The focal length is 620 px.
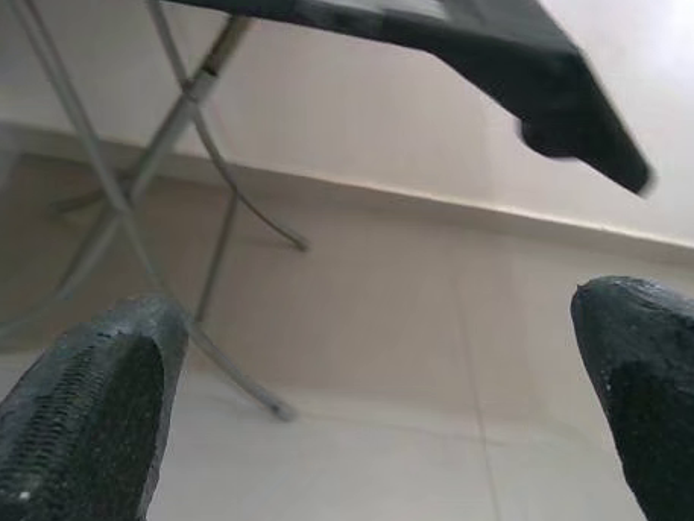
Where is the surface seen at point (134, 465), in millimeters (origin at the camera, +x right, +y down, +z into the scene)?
(-27, 26, 79)

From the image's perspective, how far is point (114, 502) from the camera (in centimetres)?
7.3

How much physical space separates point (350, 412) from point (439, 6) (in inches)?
28.78

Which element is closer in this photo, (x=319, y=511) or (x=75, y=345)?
(x=75, y=345)

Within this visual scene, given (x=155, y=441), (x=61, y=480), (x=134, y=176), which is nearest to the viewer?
(x=61, y=480)

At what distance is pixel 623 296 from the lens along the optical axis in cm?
9.1

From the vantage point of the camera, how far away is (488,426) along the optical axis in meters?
1.055

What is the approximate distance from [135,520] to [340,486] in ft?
2.961

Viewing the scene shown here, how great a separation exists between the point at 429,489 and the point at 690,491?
942mm

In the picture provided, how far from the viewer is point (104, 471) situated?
0.070 m

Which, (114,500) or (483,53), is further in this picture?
(483,53)

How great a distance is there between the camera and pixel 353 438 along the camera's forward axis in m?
0.991

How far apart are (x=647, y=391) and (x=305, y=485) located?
90.5 cm

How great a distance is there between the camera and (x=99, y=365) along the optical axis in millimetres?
73

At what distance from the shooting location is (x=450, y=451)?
39.62 inches

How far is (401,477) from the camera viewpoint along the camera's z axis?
3.143 feet

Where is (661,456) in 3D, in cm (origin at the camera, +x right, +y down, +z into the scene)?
(4.0, 2.5, 7.8)

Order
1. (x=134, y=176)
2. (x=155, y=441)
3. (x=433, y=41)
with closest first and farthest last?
1. (x=155, y=441)
2. (x=433, y=41)
3. (x=134, y=176)

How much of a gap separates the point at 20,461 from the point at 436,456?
99.4cm

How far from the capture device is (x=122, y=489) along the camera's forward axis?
7.5cm

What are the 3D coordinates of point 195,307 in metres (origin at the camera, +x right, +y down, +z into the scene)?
(-0.280, 0.087, 1.134)
